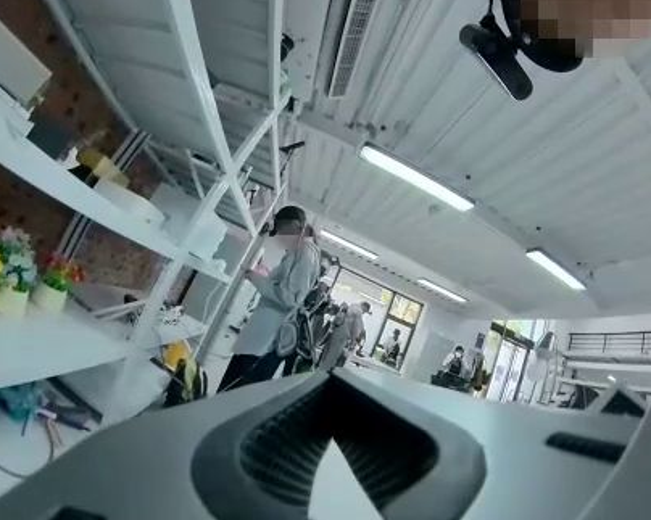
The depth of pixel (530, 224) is 235.6 cm.
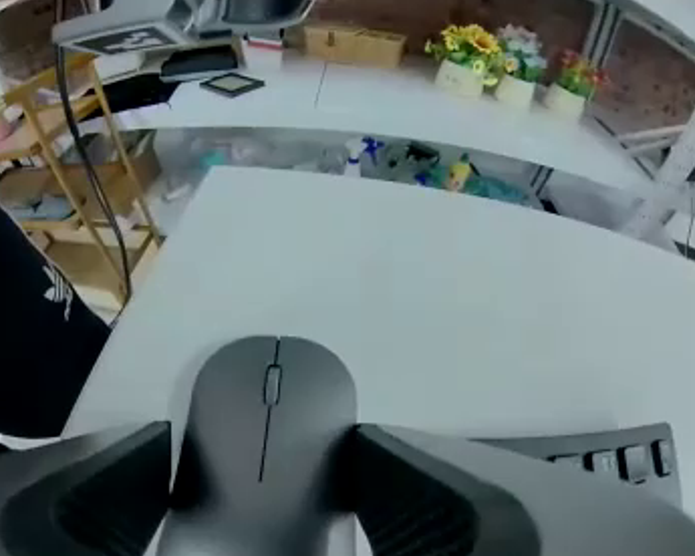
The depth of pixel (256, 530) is 7.3 cm.
